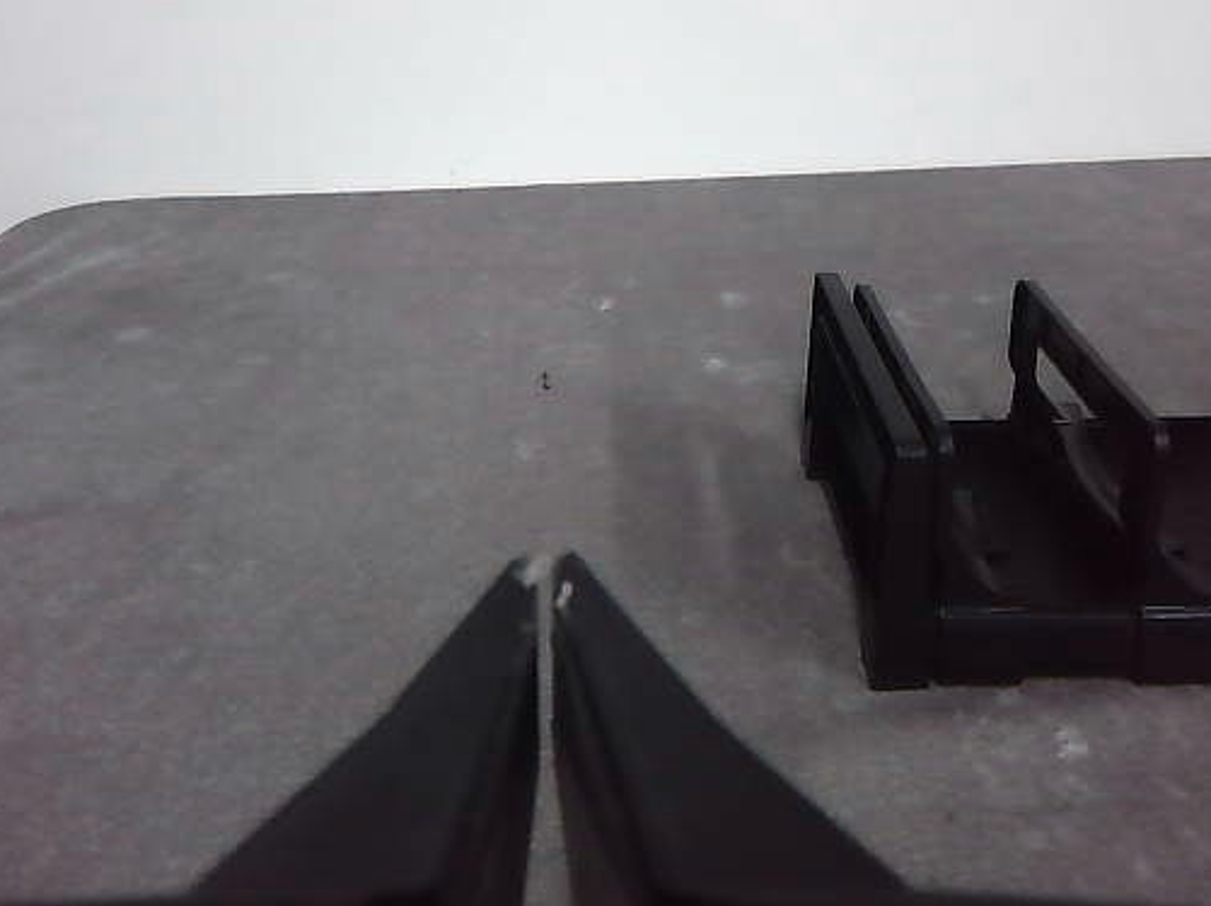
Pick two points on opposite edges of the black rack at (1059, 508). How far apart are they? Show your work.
Real size ~ 12.1 cm
Opposite edges: (1050, 298), (1050, 675)
Apparent size = 675 - 298 = 377 px
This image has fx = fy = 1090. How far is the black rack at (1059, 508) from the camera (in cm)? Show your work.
Depth = focal length * real size / apparent size = 1090 * 12.1 / 377 = 35.0 cm
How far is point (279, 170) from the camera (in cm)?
74.1
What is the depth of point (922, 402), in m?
0.29
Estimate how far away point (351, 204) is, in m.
0.72
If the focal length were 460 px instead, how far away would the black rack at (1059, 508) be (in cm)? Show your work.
Depth = focal length * real size / apparent size = 460 * 12.1 / 377 = 14.8 cm
